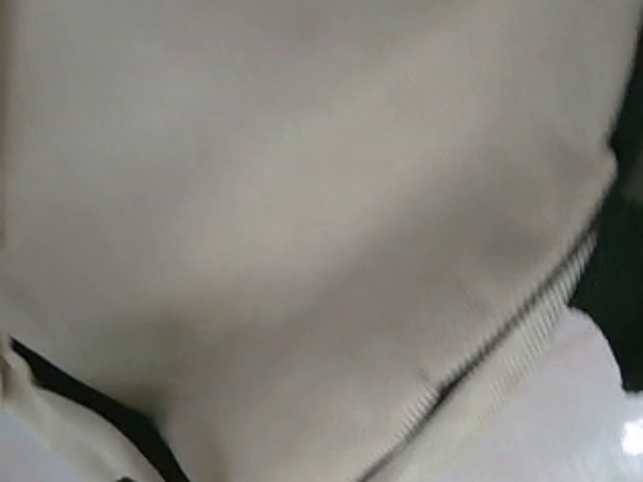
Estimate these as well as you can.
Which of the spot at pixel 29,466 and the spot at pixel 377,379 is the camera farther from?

spot at pixel 29,466

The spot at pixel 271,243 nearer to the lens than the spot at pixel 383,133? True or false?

false

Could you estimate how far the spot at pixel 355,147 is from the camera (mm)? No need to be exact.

170

